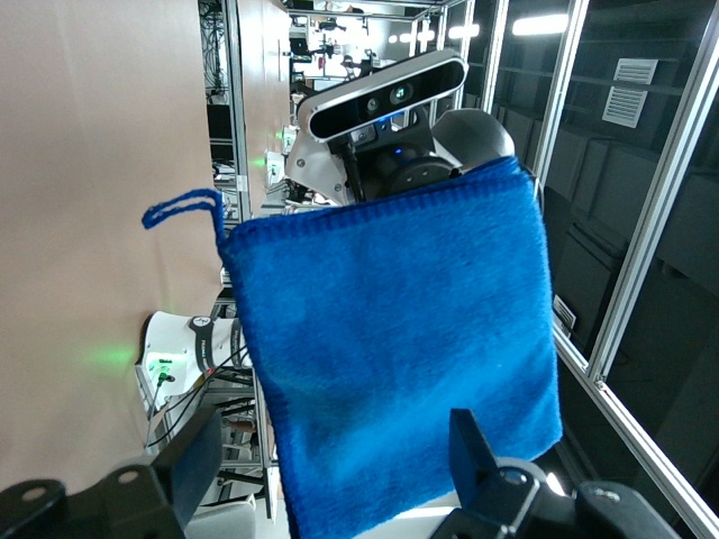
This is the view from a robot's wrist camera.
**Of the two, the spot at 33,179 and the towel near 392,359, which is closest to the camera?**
The towel near 392,359 is nearer.

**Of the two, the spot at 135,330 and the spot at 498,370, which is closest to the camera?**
The spot at 498,370 is nearer.

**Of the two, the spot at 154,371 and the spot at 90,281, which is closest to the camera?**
The spot at 90,281 is nearer.

